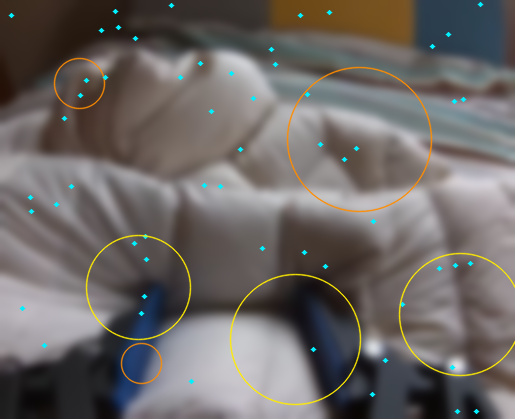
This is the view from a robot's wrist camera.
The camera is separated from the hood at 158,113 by 0.14 metres.
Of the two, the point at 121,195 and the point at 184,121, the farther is the point at 184,121.
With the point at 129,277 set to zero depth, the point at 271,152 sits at 0.06 metres.
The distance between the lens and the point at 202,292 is 0.11 metres.
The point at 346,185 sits 0.15 metres from the camera.
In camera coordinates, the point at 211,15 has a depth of 0.63 metres.
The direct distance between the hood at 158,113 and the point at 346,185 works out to 0.10 metres.
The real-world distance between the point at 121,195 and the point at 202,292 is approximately 0.05 metres.
